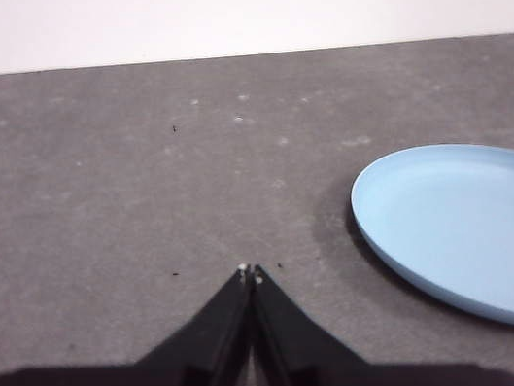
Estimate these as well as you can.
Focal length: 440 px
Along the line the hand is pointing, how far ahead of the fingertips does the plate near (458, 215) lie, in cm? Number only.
20

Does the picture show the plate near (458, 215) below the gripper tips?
no

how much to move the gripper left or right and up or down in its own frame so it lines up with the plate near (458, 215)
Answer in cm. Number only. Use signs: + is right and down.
[16, 7]

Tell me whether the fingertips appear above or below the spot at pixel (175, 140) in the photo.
below

